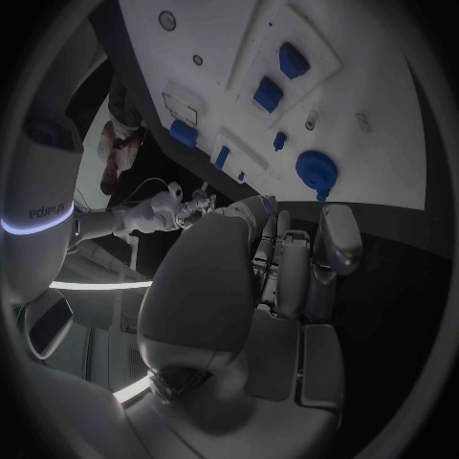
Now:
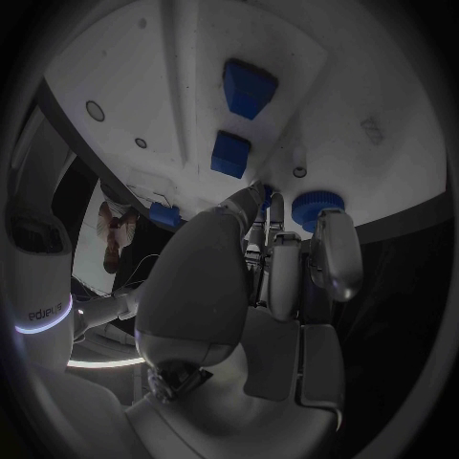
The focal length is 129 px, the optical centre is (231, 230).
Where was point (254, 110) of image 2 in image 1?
[293, 75]
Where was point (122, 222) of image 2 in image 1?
[125, 144]
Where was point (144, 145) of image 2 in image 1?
[200, 63]
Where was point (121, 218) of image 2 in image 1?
[125, 140]
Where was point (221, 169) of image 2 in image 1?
[260, 100]
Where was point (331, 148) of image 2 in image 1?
[334, 121]
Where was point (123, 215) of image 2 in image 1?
[127, 138]
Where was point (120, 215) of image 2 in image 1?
[123, 137]
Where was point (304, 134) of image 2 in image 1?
[318, 104]
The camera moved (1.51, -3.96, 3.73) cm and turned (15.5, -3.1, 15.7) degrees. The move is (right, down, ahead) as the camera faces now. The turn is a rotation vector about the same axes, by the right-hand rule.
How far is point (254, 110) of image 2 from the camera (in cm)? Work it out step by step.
Match in image 1: (293, 75)
Lens distortion: too large to triangulate
Depth ≈ 4.0 cm
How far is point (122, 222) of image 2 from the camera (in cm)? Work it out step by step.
Match in image 1: (125, 144)
Lens distortion: too large to triangulate
Depth ≈ 104.5 cm
